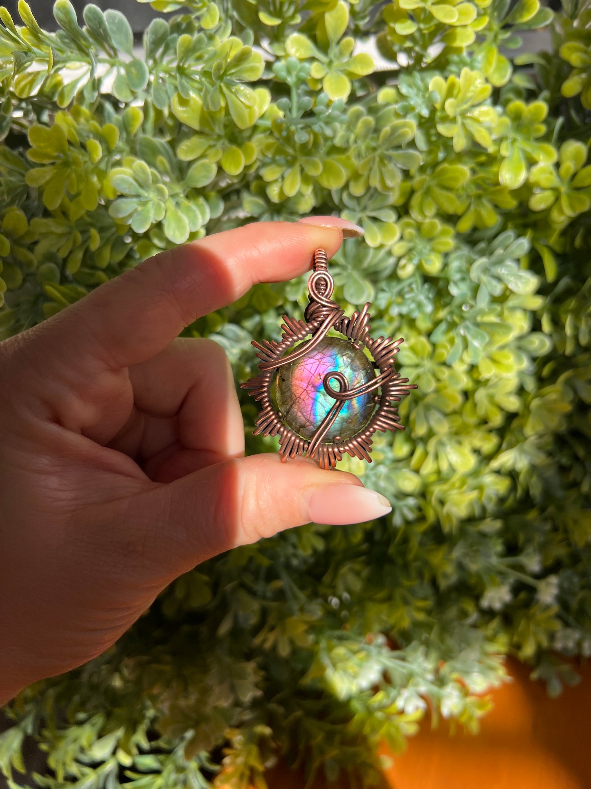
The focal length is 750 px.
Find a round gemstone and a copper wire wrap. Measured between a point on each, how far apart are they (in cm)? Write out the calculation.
Round gemstone: pixel (313, 393), depth: about 16.9 cm
Copper wire wrap: pixel (316, 333), depth: about 17.2 cm
Offset across the image: about 1.4 cm
Depth offset = 17.2 - 16.9 = 0.3 cm
Total distance = sqrt(offset across the image^2 + depth offset^2) = sqrt(1.4^2 + 0.3^2) = 1.4 cm
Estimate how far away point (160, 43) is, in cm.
18.2
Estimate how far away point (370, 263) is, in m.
0.206
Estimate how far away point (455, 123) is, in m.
0.187
